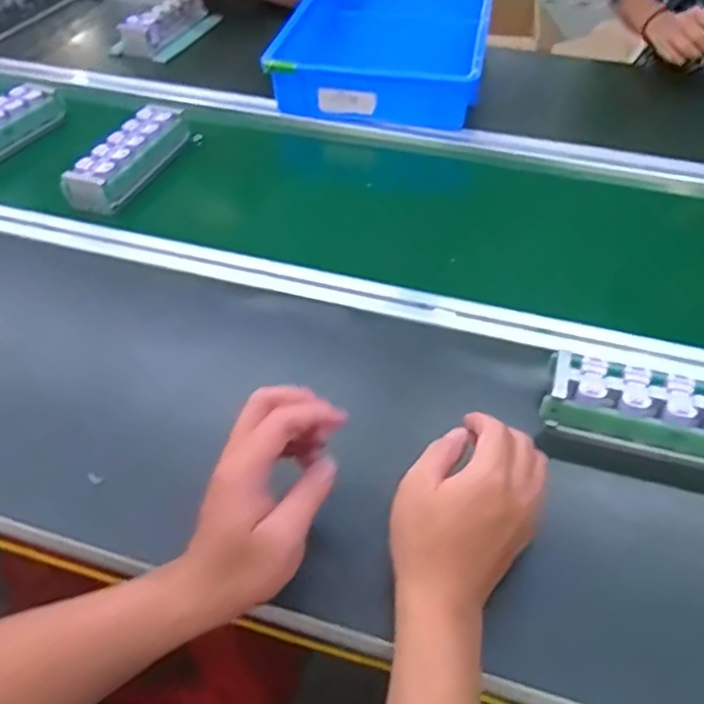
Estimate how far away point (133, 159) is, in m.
0.781
